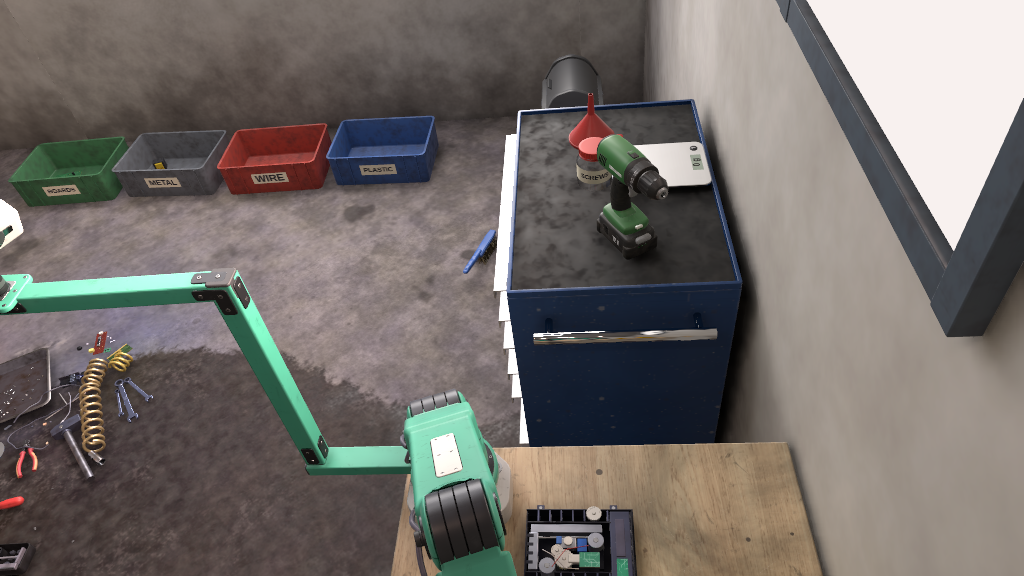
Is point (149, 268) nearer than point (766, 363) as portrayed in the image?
No

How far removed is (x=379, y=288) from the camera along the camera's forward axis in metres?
2.884

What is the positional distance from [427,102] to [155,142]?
141.1 centimetres

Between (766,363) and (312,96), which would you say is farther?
(312,96)

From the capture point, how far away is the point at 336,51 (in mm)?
3482

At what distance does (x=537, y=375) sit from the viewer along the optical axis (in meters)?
1.607

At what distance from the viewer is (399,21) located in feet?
11.027

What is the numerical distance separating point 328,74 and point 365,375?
1752mm

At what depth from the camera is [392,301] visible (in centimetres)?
282.3

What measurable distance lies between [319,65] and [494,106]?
2.920 ft

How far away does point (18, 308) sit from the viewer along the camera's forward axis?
898 millimetres

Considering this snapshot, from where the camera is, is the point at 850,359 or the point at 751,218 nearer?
the point at 850,359

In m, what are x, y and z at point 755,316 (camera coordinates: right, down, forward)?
(0.482, 0.056, 1.413)

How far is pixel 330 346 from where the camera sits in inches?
105.77

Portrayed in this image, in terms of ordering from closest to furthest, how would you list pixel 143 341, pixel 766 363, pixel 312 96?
pixel 766 363 < pixel 143 341 < pixel 312 96

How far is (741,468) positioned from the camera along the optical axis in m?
1.178

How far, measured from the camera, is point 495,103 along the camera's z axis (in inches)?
143.68

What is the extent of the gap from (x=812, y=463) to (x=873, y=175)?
520 millimetres

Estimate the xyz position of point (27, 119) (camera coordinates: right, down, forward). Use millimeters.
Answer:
(-2602, -905, 3834)

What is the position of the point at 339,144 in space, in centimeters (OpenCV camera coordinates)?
(-83.7, -69.6, 346.2)

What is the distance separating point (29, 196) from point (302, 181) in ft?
4.537

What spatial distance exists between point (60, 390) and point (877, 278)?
2.829 m

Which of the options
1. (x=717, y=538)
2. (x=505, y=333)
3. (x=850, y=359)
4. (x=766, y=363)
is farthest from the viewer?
(x=505, y=333)
